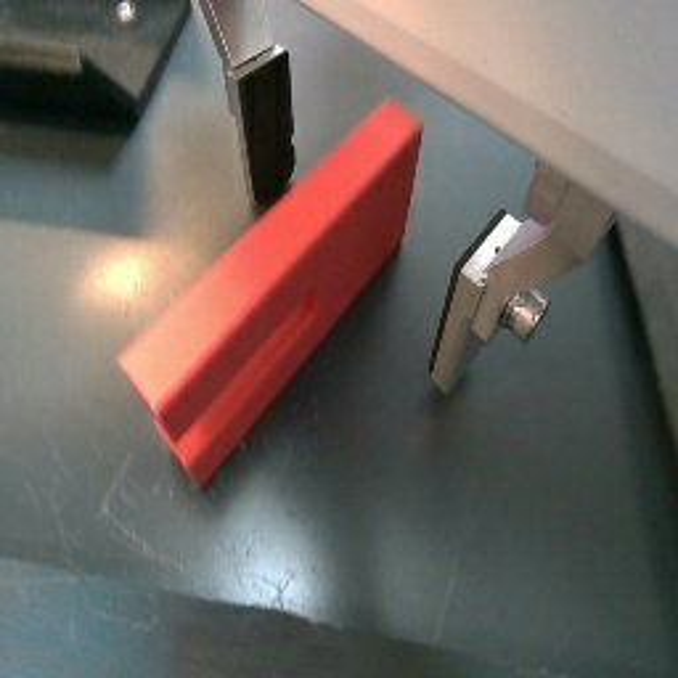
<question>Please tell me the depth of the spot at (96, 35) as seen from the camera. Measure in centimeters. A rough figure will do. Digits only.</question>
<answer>21</answer>
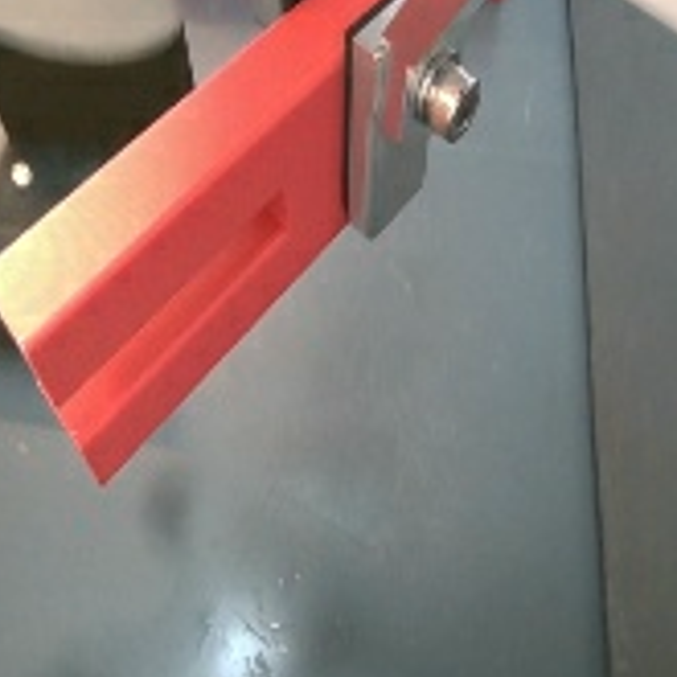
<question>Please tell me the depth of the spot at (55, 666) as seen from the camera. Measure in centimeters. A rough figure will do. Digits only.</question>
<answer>26</answer>
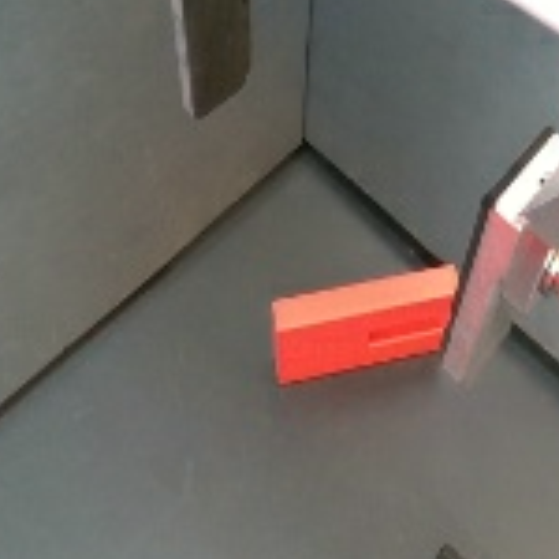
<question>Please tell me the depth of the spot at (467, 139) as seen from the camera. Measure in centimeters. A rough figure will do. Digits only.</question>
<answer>35</answer>
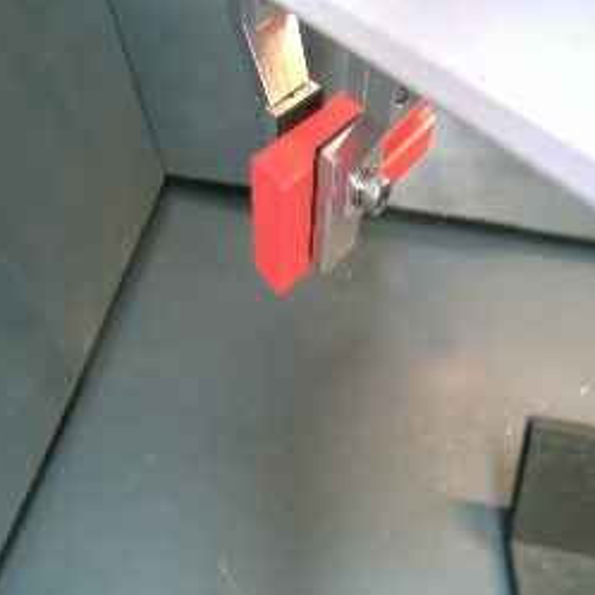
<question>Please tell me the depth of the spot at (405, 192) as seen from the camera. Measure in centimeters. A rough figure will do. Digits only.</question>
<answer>25</answer>
